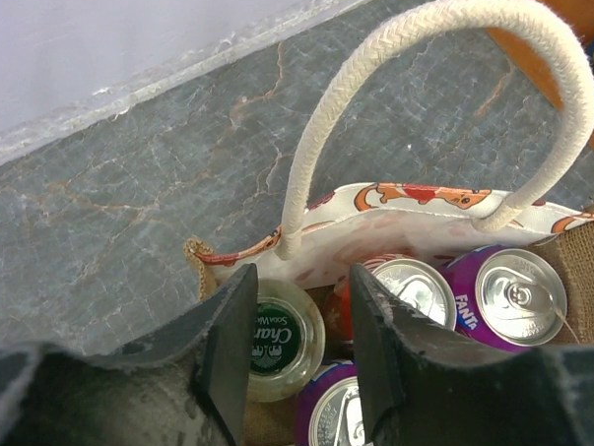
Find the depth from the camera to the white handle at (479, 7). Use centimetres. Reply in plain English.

In camera coordinates, the white handle at (479, 7) has a depth of 9.9 centimetres.

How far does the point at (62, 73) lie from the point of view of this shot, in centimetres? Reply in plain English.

From where the picture was taken, the point at (62, 73) is about 29.0 centimetres away.

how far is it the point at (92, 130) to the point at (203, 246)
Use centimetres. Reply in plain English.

Straight-line distance, the point at (92, 130) to the point at (203, 246): 24.1 centimetres.

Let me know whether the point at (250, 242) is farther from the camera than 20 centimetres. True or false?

true

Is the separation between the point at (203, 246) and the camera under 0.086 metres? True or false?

false

